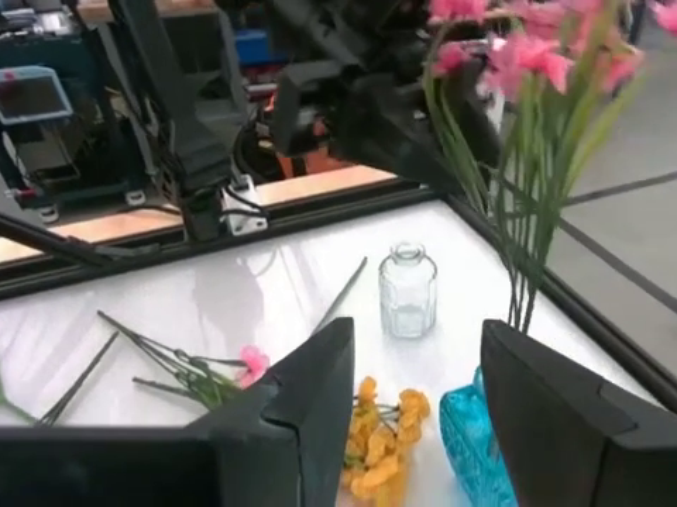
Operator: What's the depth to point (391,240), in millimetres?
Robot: roughly 638 mm
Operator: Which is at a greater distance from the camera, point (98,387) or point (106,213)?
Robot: point (106,213)
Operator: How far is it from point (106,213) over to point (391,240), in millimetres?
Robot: roughly 2363 mm
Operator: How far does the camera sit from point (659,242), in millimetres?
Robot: roughly 1929 mm
